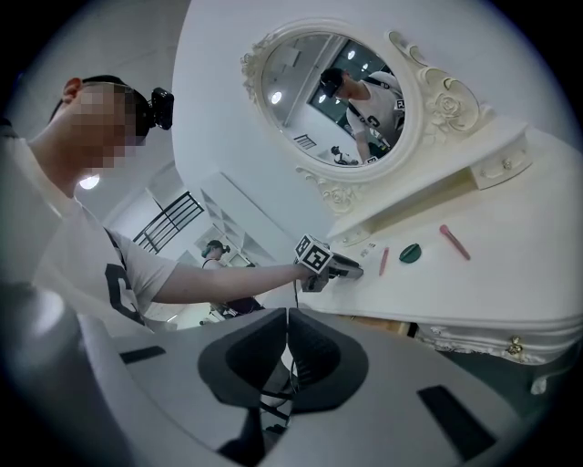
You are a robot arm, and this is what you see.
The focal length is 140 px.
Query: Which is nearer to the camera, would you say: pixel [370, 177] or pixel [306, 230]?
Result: Pixel [370, 177]
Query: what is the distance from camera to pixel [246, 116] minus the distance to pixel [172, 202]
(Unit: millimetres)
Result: -2494 mm
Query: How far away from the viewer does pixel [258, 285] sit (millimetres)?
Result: 349 mm
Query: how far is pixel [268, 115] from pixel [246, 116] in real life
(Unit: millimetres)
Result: 204 mm
